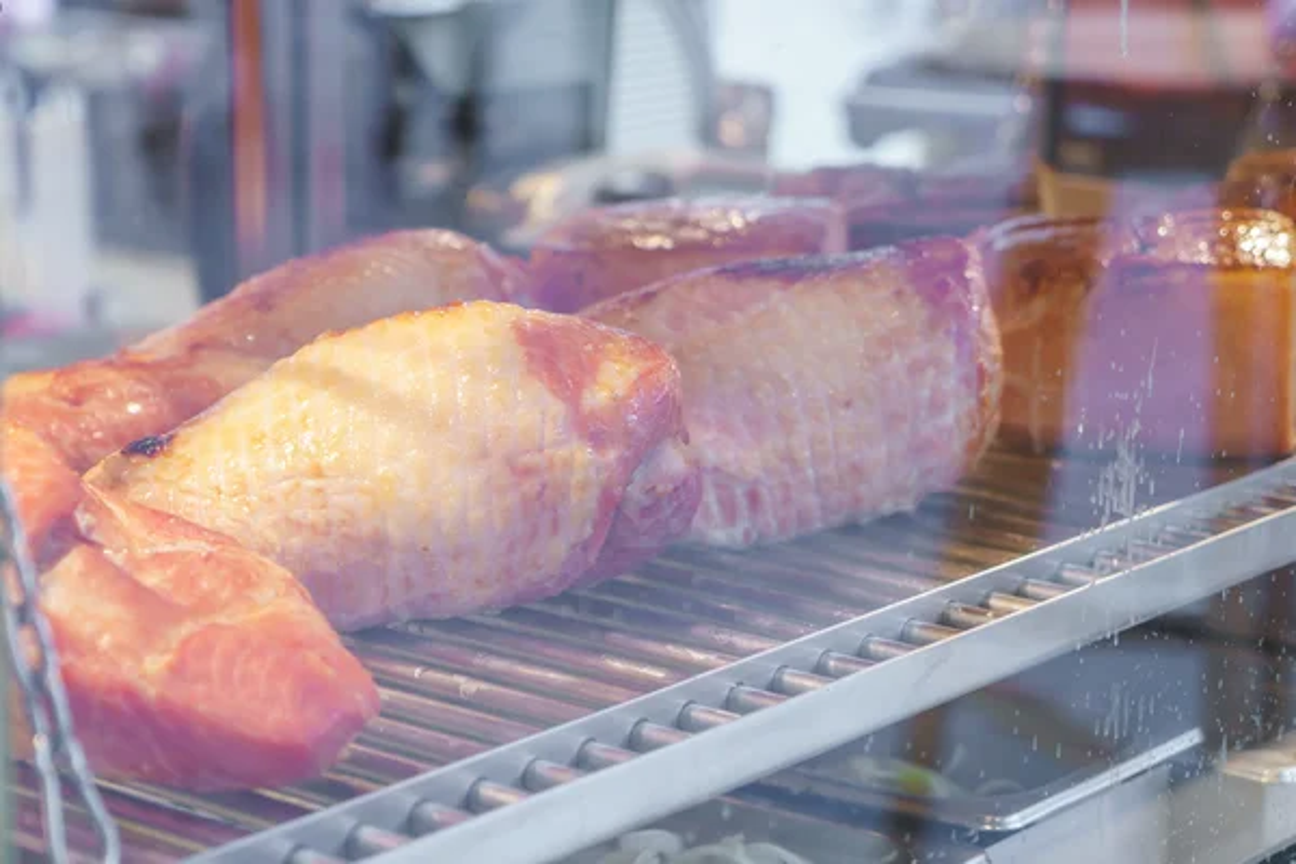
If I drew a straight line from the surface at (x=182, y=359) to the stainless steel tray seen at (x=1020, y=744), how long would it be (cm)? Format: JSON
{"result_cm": 40.4}
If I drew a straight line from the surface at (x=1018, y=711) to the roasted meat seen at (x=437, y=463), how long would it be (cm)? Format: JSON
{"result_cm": 34.9}
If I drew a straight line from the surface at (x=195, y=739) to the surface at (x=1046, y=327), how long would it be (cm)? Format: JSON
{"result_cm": 53.7}
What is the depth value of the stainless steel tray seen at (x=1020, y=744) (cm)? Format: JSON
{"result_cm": 118.4}
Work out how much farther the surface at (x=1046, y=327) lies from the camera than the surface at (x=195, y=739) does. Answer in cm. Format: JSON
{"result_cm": 40.2}
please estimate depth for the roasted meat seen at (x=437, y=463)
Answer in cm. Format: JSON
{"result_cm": 95.9}
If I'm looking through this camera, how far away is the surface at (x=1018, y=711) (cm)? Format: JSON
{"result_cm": 118.6}
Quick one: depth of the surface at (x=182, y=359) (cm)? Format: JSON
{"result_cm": 107.7}
